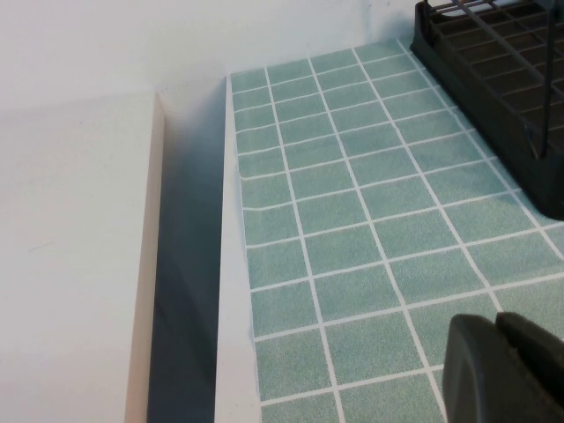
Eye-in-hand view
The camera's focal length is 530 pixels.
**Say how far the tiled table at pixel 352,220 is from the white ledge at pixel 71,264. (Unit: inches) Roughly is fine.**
Somewhere around 9 inches.

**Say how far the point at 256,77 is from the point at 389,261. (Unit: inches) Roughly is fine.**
Somewhere around 13 inches.

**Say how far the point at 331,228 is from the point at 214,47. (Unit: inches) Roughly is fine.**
Somewhere around 12 inches.

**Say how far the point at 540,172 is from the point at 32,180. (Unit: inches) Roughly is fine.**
Somewhere around 18 inches.

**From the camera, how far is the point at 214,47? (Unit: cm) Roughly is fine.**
About 60 centimetres.

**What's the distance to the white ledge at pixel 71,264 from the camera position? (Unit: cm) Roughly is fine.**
That's 44 centimetres.

